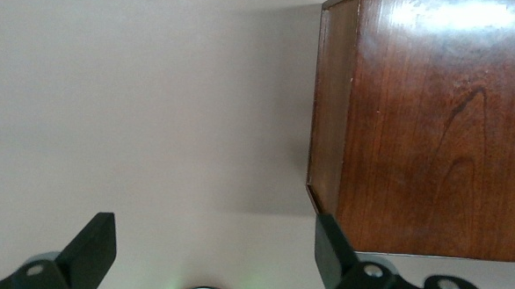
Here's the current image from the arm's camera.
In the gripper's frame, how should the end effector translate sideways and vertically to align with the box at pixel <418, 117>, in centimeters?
It's 23.4 cm to the right and 2.2 cm up.
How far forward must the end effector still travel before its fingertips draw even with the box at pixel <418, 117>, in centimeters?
Around 25.6 cm forward.
